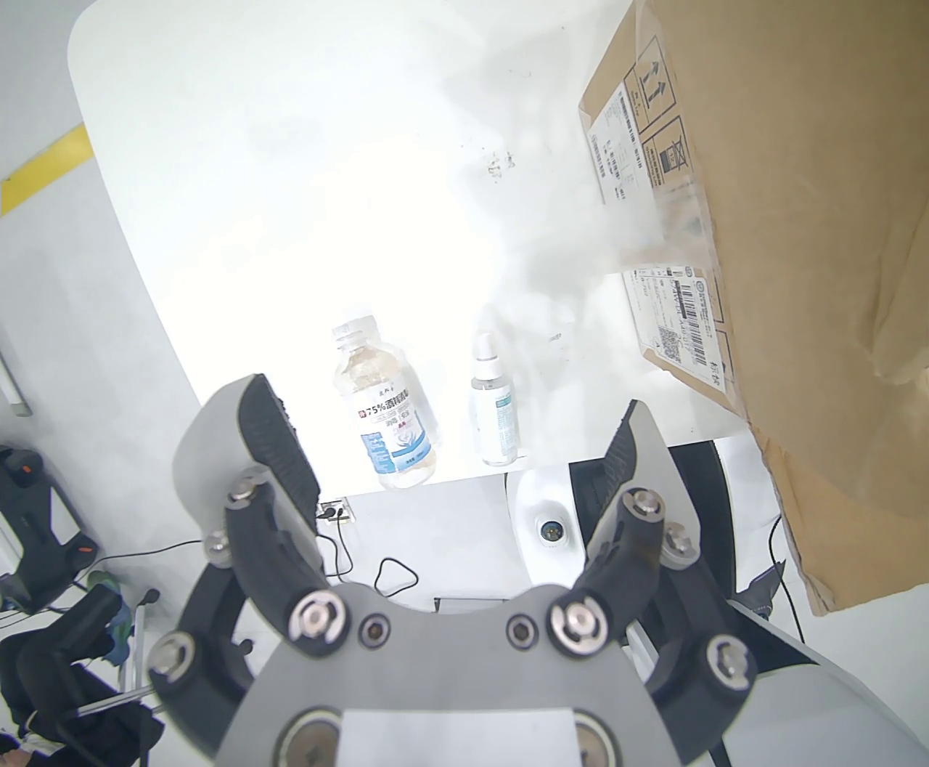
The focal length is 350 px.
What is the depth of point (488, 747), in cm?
4.7
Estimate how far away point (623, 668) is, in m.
0.055
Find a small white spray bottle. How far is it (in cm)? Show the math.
Pixel: (496, 415)
Edges: (485, 333), (501, 465)
Span in pixels = sqrt((501 - 485)^2 + (465 - 333)^2) = 133 px
Actual span ≈ 13.8 cm
Distance = focal length * actual span / span in pixels = 350 * 13.8 / 133 = 36.3 cm
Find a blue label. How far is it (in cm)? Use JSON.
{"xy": [385, 415], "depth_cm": 33.6}
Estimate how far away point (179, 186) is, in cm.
33.7
